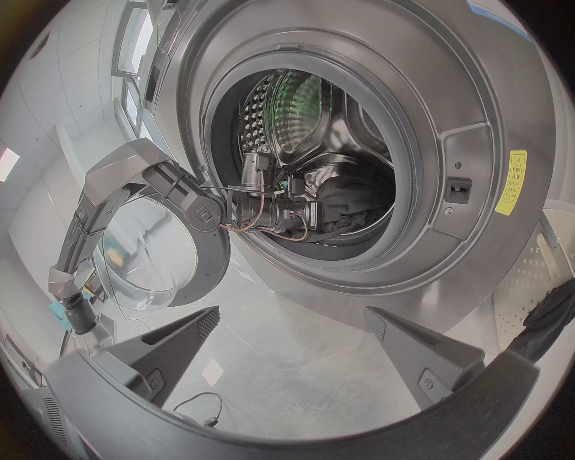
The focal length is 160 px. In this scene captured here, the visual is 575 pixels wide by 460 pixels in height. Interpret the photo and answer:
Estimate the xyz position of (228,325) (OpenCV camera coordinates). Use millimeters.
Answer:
(-254, 415, 576)

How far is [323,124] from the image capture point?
35.7 centimetres

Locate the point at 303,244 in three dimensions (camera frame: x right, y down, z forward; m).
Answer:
(0.034, 0.034, 0.330)

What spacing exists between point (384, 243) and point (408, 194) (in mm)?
70

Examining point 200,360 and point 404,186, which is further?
point 200,360

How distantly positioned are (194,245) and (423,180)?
41.8 centimetres

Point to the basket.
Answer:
[528, 282]

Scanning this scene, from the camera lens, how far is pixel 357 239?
26.2 centimetres

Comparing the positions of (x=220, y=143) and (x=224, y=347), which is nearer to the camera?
(x=220, y=143)

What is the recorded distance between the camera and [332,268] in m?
0.26

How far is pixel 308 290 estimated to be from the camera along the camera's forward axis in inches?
15.13

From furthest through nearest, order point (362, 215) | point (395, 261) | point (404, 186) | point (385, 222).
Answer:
1. point (362, 215)
2. point (385, 222)
3. point (395, 261)
4. point (404, 186)

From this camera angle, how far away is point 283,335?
48.1cm

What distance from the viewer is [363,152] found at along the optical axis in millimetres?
349

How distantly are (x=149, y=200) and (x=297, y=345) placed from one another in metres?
0.58

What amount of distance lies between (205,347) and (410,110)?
0.86 metres

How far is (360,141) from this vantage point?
334 millimetres

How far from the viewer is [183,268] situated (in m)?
0.34
